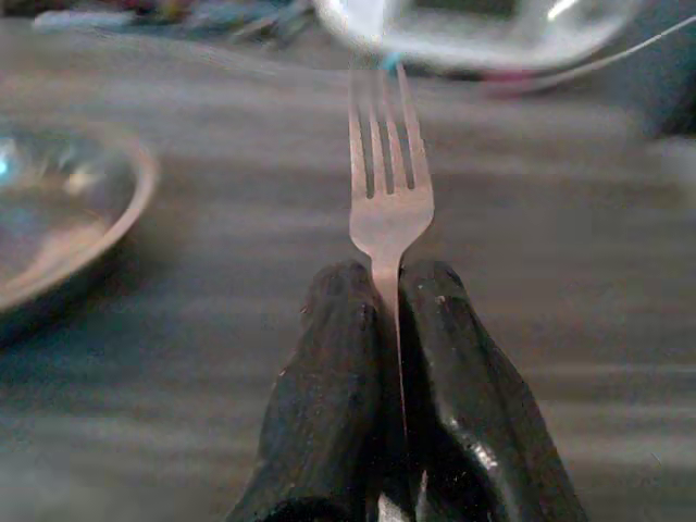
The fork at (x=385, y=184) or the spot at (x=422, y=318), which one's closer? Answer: spot at (x=422, y=318)
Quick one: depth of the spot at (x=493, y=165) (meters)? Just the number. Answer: 0.264
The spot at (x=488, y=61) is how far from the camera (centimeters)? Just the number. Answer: 34.0
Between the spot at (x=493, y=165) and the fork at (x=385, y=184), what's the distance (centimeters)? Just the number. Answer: 16.4
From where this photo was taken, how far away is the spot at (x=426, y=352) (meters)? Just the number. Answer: 0.067
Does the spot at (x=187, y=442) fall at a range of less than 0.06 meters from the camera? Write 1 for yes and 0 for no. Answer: 0
